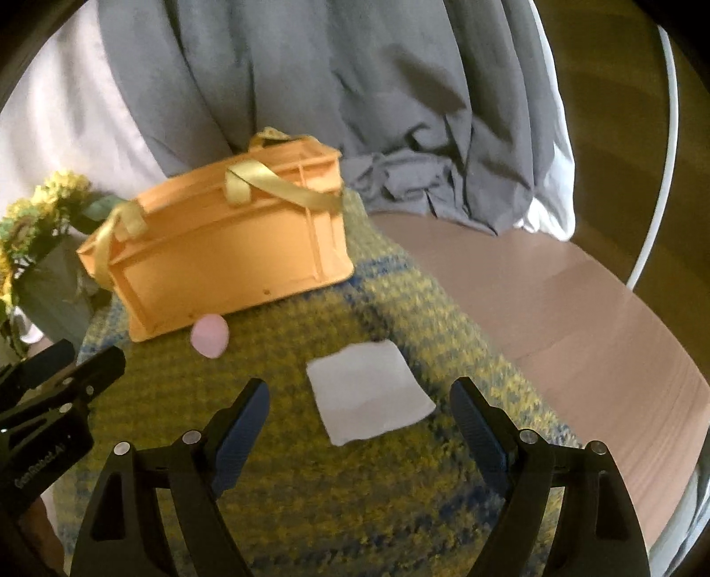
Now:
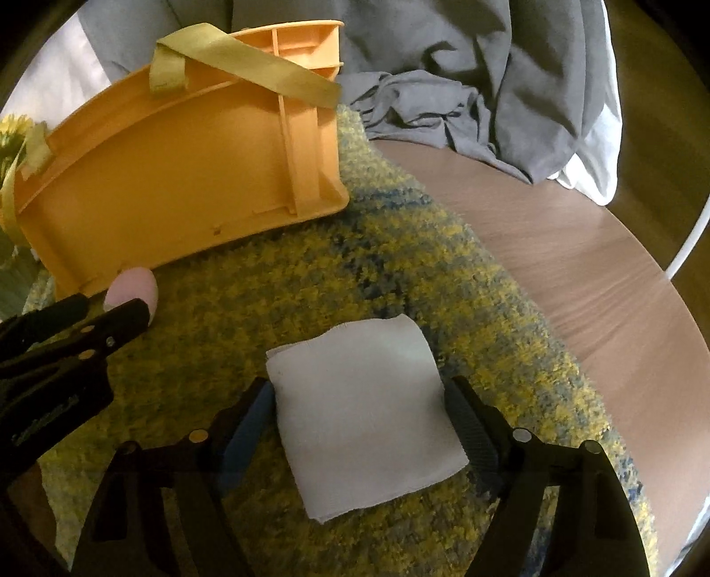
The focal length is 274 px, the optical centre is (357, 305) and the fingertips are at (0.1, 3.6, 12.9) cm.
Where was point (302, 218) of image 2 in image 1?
[323, 283]
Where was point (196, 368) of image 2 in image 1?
[260, 375]
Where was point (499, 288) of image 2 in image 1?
[453, 320]
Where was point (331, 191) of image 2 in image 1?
[341, 264]
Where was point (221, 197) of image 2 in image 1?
[269, 270]
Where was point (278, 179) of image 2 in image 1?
[306, 258]
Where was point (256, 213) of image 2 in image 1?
[293, 280]
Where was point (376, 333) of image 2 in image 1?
[370, 350]
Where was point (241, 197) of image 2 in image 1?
[282, 270]
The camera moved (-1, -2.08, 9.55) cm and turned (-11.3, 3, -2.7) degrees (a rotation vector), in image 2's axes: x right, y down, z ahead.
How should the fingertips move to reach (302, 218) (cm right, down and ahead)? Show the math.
In image 1: (323, 283)
Lens distortion: small
With the camera's turn undone = (323, 283) rotated by (11.3, -3, 2.7) degrees = (309, 225)
Shift in x = 309 - 302 = 7 px, too small to triangulate
Depth by eye ~ 17.3 cm
Right of the camera ~ -3.7 cm
Down from the camera ~ -5.8 cm
From the fingertips = (right, down, depth) - fingertips = (-3.7, -5.8, 17.3) - (0.1, 3.6, 12.9) = (-3.8, -9.4, 4.4) cm
Would closing now pinch that exact spot? no
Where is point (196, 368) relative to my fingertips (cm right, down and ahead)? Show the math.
In image 1: (260, 375)
Lens distortion: noticeable, but triangulation still works here
With the camera's turn undone = (260, 375) rotated by (11.3, -3, 2.7) degrees = (245, 315)
Shift in y = 315 - 368 = -53 px
Pixels from centre = 315 - 305 = 10 px
Depth = (focal length * move down - pixels from centre * move ahead) / shift = (274 * (-2.08) - 10 * 9.55) / (-53) = (-569.92 - 95.5) / (-53) = -665.42 / (-53) = 12.6 cm
Right of the camera ~ -8.7 cm
Down from the camera ~ 3.4 cm
From the fingertips = (right, down, depth) - fingertips = (-8.7, 3.4, 12.6) - (0.1, 3.6, 12.9) = (-8.8, -0.2, -0.3) cm
Would closing now pinch that exact spot? no
